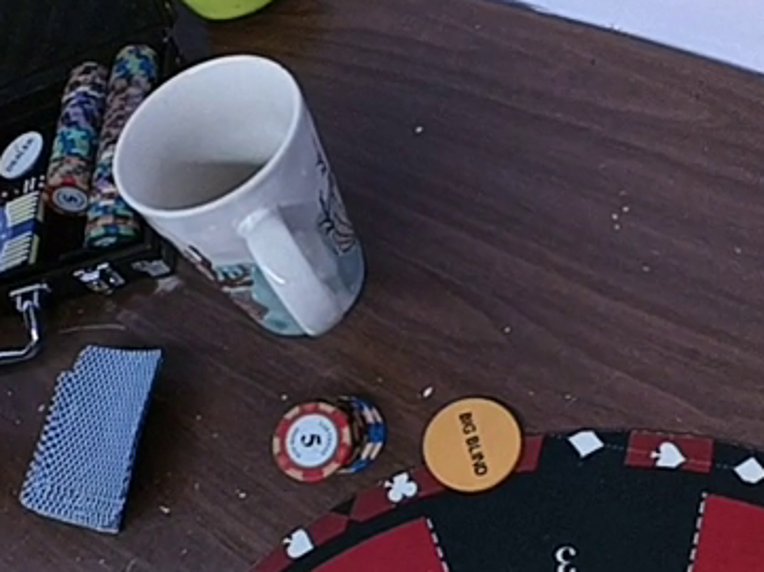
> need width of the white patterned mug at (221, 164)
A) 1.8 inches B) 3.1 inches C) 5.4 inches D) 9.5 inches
B
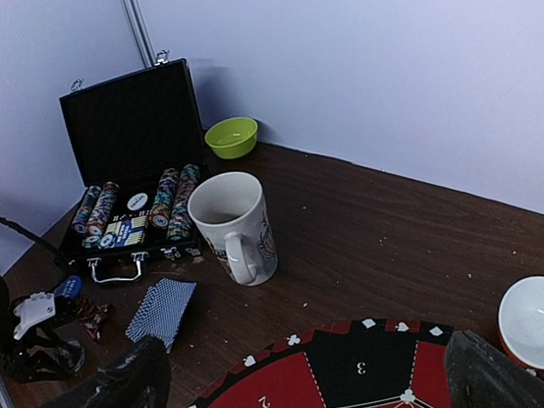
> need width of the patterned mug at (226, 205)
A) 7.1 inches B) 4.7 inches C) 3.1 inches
C
